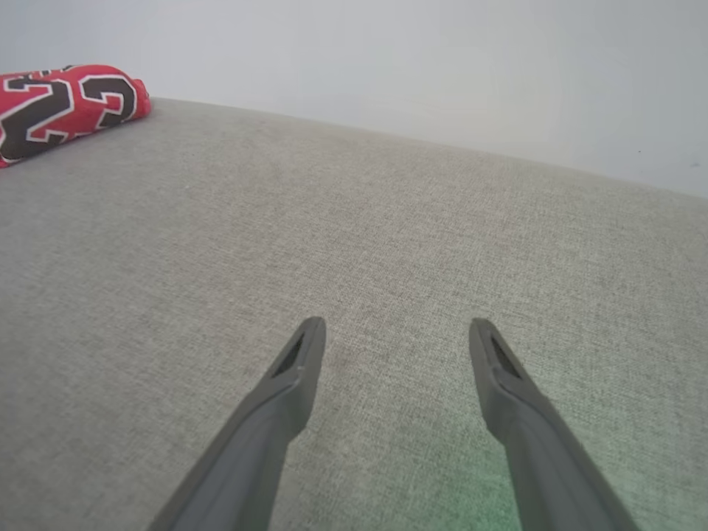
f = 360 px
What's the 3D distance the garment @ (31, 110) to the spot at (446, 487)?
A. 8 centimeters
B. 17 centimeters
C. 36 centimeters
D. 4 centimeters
C
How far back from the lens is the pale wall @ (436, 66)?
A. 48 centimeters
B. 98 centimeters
A
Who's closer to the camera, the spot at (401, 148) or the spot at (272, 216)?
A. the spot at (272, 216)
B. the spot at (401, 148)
A
